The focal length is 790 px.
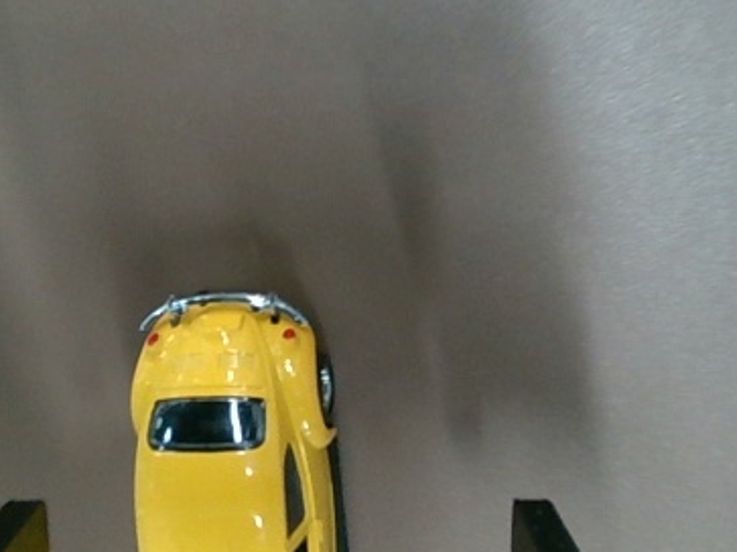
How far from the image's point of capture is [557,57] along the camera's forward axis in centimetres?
16.9

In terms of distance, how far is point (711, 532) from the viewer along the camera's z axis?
195mm

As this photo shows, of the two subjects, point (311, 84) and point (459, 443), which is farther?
point (459, 443)

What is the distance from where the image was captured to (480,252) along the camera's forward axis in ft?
0.60

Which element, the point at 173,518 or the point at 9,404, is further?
the point at 9,404

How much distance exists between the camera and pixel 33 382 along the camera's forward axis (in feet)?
0.67

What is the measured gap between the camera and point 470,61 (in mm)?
171

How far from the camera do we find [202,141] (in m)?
0.18

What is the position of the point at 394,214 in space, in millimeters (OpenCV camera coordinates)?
(6, -15, 182)

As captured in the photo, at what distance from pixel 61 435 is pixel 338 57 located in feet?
0.40

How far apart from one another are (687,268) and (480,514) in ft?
0.26

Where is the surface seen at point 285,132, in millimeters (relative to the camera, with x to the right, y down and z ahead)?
(-19, -33, 180)

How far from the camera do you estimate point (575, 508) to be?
0.647 ft

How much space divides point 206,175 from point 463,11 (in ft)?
0.23

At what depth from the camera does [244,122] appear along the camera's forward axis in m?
0.18

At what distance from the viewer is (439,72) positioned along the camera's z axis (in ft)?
0.56

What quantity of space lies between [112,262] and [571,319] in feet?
0.37

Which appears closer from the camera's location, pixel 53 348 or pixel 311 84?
pixel 311 84

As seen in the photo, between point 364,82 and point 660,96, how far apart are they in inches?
2.51

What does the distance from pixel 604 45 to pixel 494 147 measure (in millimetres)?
31

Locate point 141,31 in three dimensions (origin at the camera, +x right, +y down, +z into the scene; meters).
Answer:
(-0.053, -0.057, 0.176)
